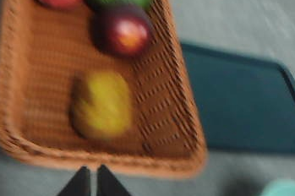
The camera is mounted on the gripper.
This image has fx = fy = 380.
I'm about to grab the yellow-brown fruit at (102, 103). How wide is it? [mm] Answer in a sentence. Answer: Measured across, the yellow-brown fruit at (102, 103) comes to 57 millimeters.
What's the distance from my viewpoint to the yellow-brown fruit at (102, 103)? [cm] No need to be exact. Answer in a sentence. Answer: Seen from the camera, the yellow-brown fruit at (102, 103) lies at a depth of 34 centimeters.
